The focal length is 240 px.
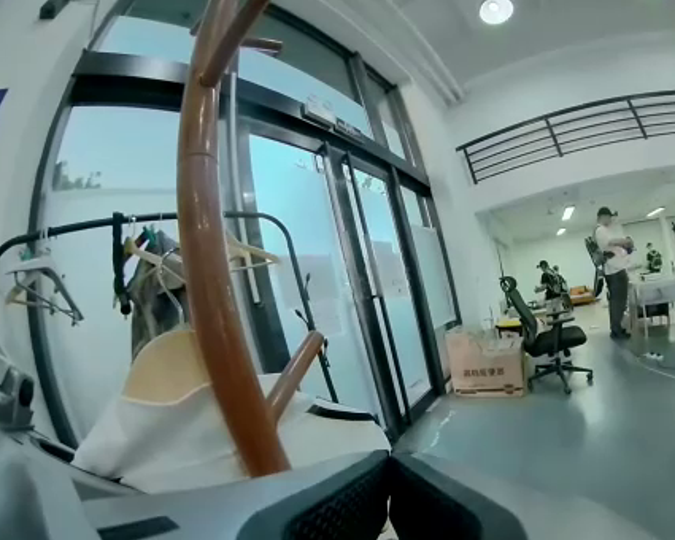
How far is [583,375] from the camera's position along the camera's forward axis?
139.9cm

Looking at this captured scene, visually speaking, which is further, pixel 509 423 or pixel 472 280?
pixel 472 280

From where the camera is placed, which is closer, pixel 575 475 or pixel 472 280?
pixel 575 475

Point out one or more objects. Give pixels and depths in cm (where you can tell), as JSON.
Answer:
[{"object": "pole", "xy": [210, 234], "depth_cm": 16.8}, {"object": "garment", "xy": [170, 410]}]

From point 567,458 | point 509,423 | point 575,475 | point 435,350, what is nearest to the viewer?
point 575,475

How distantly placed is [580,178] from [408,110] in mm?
2787

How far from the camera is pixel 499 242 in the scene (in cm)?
408.6

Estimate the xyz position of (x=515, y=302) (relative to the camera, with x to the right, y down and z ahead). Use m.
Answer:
(1.650, 0.238, 1.851)

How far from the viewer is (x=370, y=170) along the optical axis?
2.23m

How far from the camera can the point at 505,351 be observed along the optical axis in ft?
5.58

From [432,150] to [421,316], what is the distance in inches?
95.26

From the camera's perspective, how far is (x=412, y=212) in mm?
2710

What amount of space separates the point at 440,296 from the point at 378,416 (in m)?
1.66

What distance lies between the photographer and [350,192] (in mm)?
1909

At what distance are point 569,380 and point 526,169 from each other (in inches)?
130.02

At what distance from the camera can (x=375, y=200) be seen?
2.18m

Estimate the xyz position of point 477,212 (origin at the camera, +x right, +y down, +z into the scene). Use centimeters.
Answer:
(227.6, -107.7, 366.0)

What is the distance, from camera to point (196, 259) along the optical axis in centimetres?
16.2
